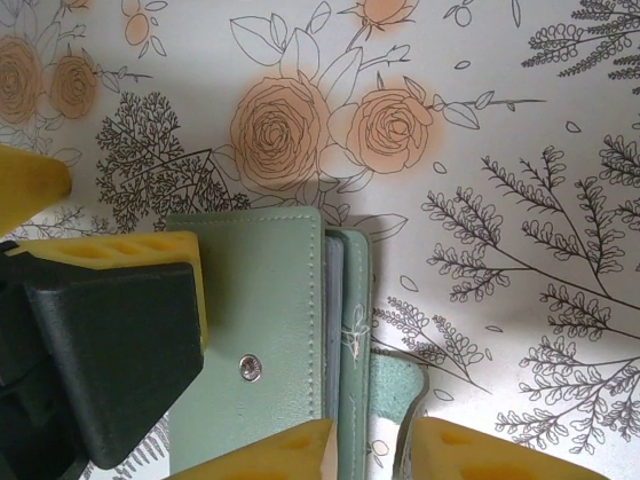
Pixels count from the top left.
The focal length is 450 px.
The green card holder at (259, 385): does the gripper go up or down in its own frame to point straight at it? down
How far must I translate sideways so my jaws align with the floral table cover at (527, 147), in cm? right 4.4
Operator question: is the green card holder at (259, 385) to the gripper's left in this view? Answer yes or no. yes
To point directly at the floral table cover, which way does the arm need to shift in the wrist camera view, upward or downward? up
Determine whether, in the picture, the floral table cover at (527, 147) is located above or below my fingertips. above
